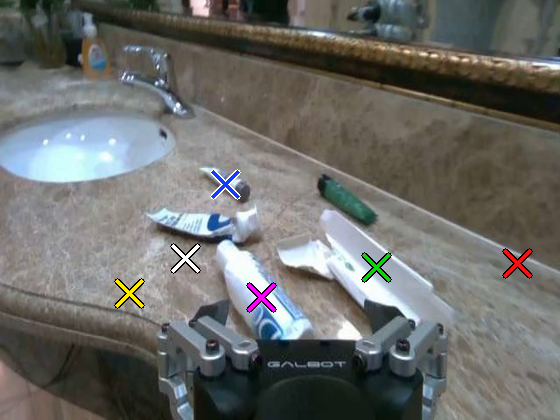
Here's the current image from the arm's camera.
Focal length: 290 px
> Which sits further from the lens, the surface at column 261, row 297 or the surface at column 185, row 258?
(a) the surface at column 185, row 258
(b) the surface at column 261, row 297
a
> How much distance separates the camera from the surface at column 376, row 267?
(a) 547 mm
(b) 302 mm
b
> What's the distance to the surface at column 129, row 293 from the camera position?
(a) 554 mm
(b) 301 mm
b
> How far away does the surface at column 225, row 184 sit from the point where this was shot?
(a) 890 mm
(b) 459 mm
b
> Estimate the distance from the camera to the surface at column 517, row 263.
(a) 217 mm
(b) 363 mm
b
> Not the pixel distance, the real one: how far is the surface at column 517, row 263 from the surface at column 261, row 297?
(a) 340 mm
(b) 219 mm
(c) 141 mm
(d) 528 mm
a
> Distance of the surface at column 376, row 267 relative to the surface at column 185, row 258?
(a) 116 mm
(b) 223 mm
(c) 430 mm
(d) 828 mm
b
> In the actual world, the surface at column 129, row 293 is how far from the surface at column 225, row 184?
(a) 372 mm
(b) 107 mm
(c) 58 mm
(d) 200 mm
d
